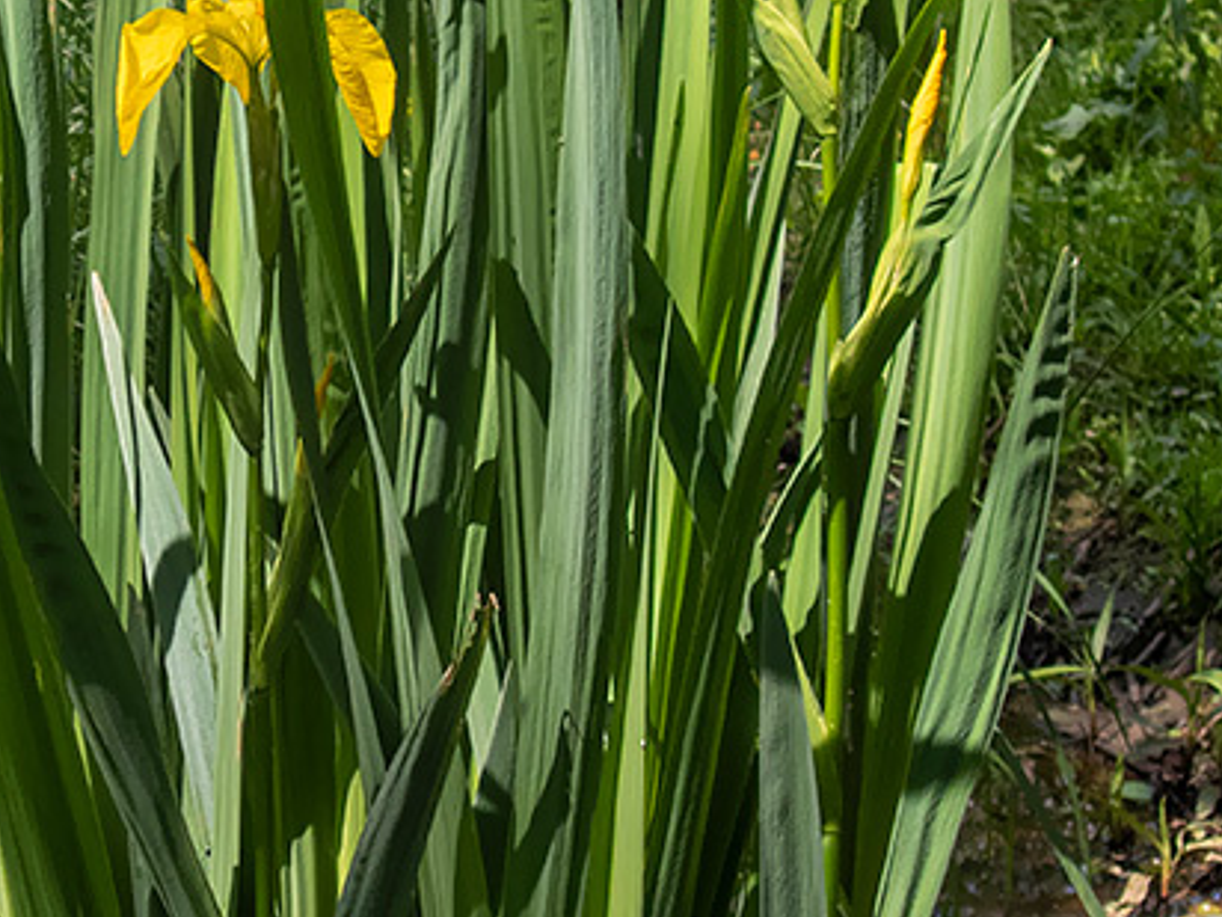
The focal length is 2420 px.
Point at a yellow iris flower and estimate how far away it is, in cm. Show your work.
Position in the image: (247, 54)
Opposite edges: (123, 45), (395, 69)
Apparent span = √((395 − 123)² + (69 − 45)²) = 273 px
Physical span ≈ 8.6 cm
Depth = focal length × physical span / apparent span = 2420 × 8.6 / 273 = 76.2 cm
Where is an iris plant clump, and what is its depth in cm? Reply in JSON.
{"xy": [348, 565], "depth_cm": 92.1}
